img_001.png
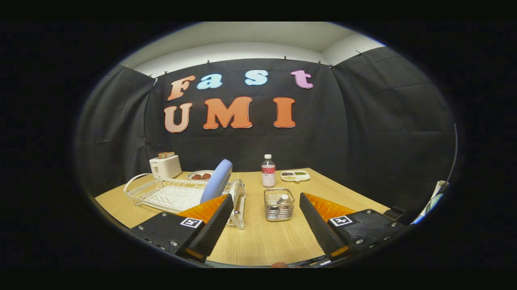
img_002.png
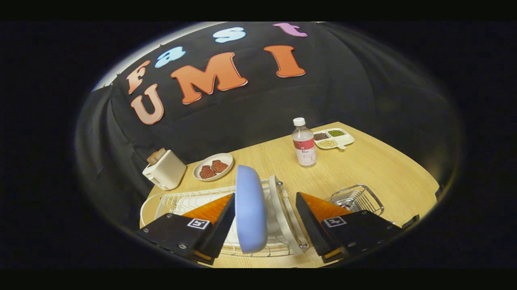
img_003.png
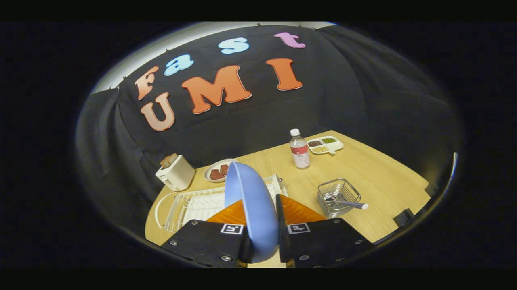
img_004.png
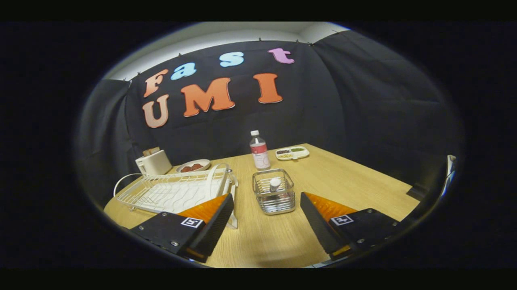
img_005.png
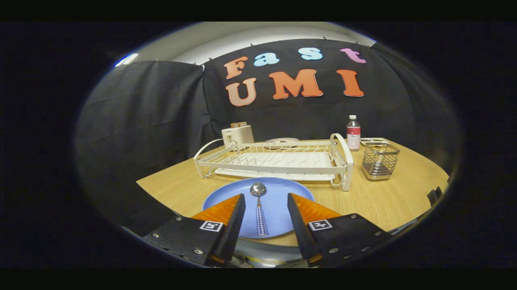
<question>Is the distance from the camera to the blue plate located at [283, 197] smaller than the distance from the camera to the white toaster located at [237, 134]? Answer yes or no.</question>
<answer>Yes.</answer>
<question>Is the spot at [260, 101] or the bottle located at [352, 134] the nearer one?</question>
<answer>The bottle located at [352, 134].</answer>
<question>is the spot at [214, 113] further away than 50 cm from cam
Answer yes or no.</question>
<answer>Yes.</answer>
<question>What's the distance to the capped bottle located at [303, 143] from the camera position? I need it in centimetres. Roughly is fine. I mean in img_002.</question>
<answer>33 cm.</answer>
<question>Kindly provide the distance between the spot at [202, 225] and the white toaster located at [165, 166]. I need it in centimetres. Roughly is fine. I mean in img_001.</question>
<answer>71 cm.</answer>
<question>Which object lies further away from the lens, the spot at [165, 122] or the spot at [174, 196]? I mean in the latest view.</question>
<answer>The spot at [165, 122].</answer>
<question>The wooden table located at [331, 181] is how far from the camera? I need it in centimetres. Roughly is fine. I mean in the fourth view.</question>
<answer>33 cm.</answer>
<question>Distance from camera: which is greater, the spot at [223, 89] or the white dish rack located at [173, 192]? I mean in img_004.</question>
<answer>The spot at [223, 89].</answer>
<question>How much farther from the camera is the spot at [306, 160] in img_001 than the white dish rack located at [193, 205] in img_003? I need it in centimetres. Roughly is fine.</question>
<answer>47 cm.</answer>
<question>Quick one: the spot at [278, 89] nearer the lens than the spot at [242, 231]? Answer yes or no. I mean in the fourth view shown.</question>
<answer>No.</answer>
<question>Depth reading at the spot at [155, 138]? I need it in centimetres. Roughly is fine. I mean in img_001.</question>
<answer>78 cm.</answer>
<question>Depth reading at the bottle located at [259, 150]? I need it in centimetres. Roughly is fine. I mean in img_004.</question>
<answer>49 cm.</answer>
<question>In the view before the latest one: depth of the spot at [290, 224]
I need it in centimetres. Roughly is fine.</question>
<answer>22 cm.</answer>
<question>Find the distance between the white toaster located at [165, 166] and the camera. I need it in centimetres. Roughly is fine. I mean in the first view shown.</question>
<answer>59 cm.</answer>
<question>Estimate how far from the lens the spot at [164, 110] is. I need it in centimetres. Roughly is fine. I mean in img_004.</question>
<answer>66 cm.</answer>
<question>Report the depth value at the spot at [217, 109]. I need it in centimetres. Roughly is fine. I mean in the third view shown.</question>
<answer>63 cm.</answer>
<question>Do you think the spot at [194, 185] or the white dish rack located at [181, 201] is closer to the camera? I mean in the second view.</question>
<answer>The white dish rack located at [181, 201].</answer>
